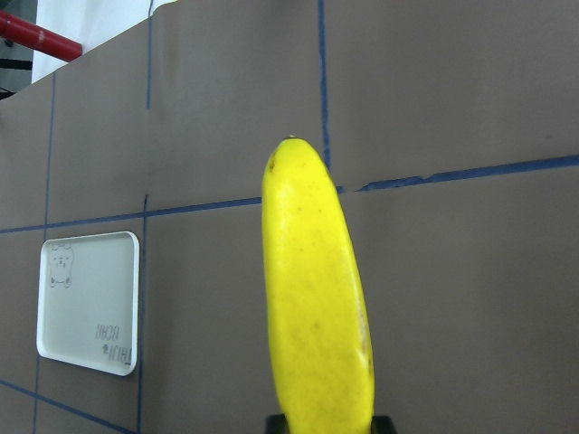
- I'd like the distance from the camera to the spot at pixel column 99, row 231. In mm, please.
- Around 880 mm
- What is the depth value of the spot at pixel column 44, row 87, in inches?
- Around 43.4 in
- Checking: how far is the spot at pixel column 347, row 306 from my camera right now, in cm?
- Around 14.5 cm
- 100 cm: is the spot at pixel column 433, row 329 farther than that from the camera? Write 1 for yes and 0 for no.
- 0
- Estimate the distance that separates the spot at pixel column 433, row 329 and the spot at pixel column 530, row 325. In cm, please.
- Around 9.5 cm
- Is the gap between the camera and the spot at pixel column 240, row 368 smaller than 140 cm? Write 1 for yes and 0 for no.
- 1
